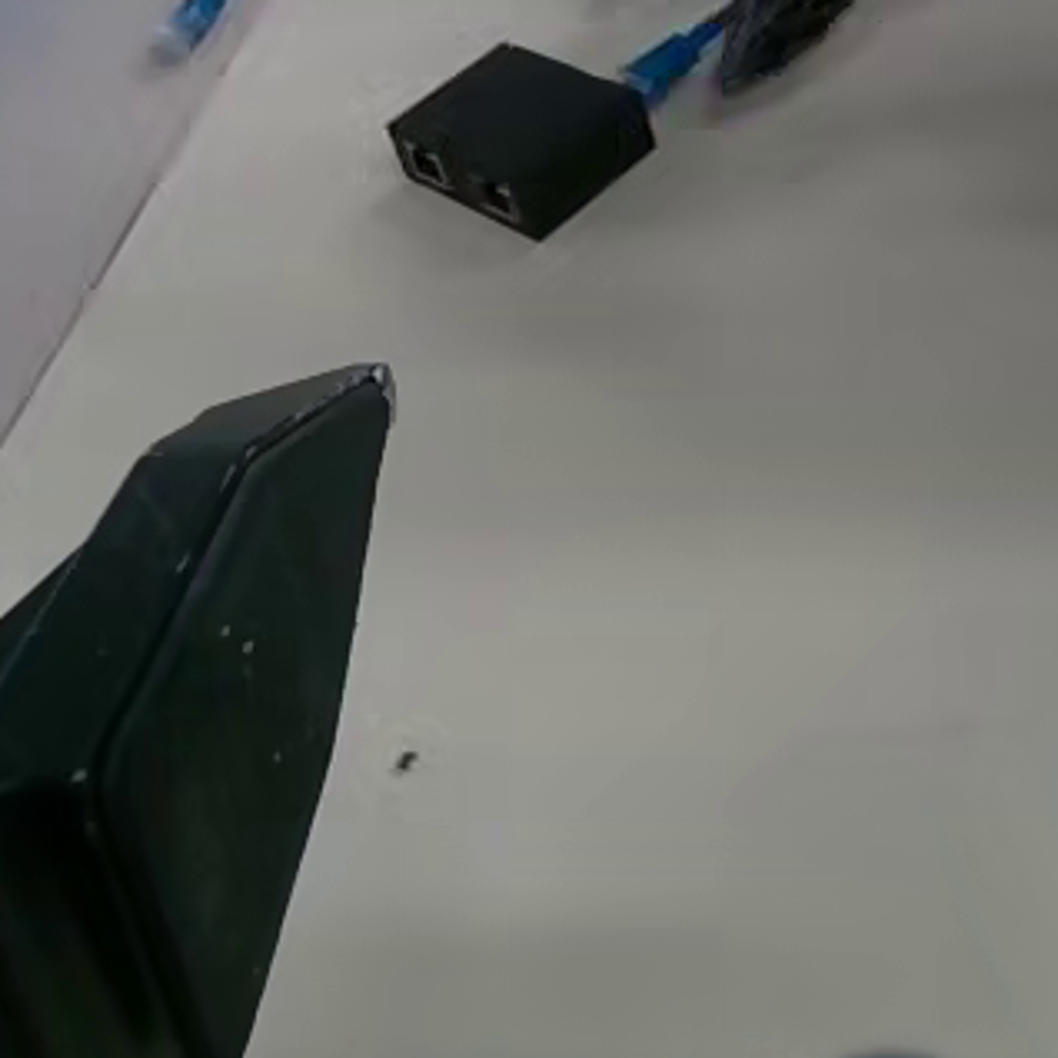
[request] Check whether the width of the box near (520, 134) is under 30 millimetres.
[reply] No
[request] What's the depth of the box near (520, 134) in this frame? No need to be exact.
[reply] 328 millimetres
